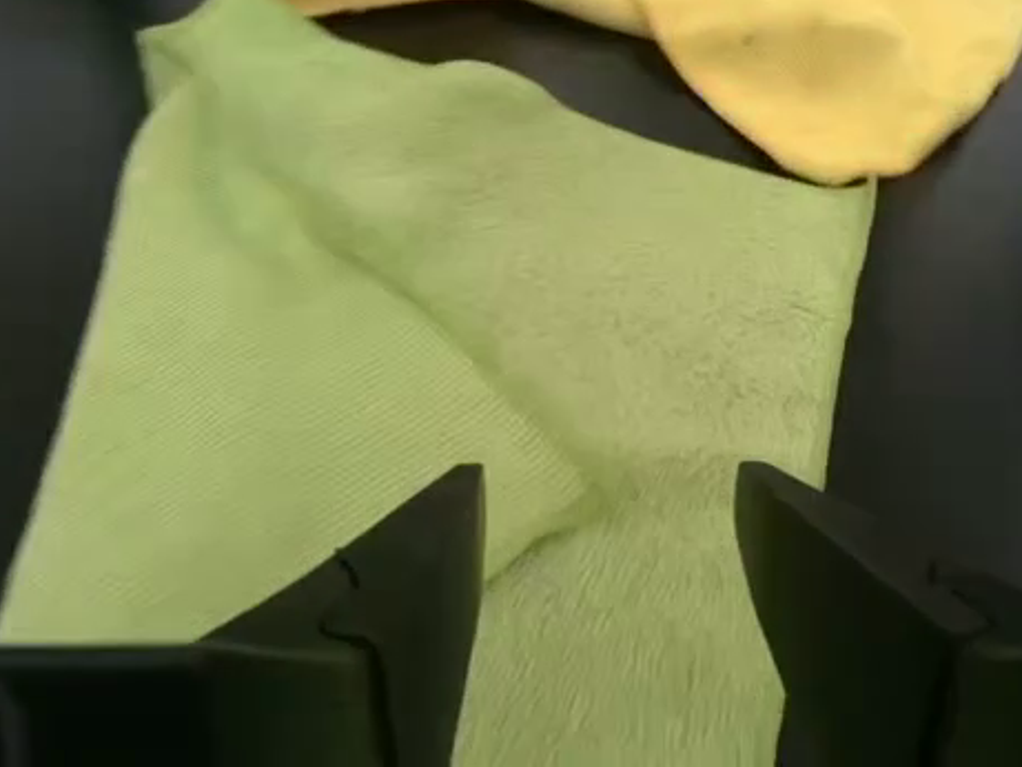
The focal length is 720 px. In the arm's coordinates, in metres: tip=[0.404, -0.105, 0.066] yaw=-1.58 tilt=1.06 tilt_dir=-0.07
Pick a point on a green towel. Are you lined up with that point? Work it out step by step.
Green towel: pixel (433, 280)
Where the gripper would land if it went straight down: (563, 655)
Offset right in the image ≈ -0.039 m
Offset up in the image ≈ 0.107 m
Image right, in the arm's axes = (cos(yaw), sin(yaw)) = (cos(-1.58), sin(-1.58)) = (-0.009, -1.000)
Image up, in the arm's axes = (-sin(yaw), cos(yaw)) = (1.000, -0.009)
Move = offset right * image right + offset up * image up = -0.039 * (-0.009, -1.000) + 0.107 * (1.000, -0.009) = (0.107, 0.038) m
Target = tip + move = (0.404, -0.105) + (0.107, 0.038) = (0.511, -0.067) m
Distance to move = sqrt(0.107^2 + 0.038^2) = 0.114 m
Lined up (within 0.02 m)? 0.114 >= 0.02, so no
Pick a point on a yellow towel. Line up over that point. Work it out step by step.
Yellow towel: pixel (845, 60)
Where the gripper would land if it went straight down: (563, 655)
Offset right in the image ≈ 0.121 m
Offset up in the image ≈ 0.242 m
Image right, in the arm's axes = (cos(yaw), sin(yaw)) = (cos(-1.58), sin(-1.58)) = (-0.009, -1.000)
Image up, in the arm's axes = (-sin(yaw), cos(yaw)) = (1.000, -0.009)
Move = offset right * image right + offset up * image up = 0.121 * (-0.009, -1.000) + 0.242 * (1.000, -0.009) = (0.241, -0.123) m
Target = tip + move = (0.404, -0.105) + (0.241, -0.123) = (0.645, -0.228) m
Distance to move = sqrt(0.241^2 + (-0.123)^2) = 0.271 m
Lined up to begin with (within 0.02 m)? 0.271 >= 0.02, so no
